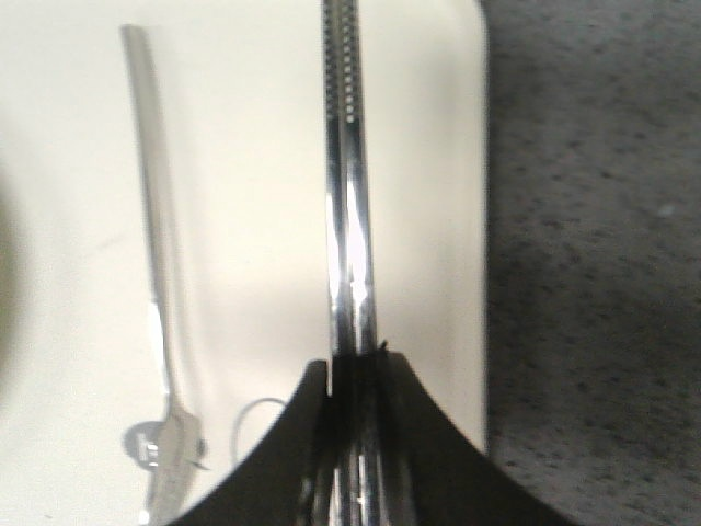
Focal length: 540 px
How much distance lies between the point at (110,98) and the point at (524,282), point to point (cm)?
~16.7 centimetres
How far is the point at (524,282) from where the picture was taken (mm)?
Roughly 186 millimetres from the viewpoint.
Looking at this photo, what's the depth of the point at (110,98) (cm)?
That's 20.7 centimetres.
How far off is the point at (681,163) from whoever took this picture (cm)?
18.1 centimetres, roughly.
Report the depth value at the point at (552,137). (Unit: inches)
Depth: 7.4 inches.
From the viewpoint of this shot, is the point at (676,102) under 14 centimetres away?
No.
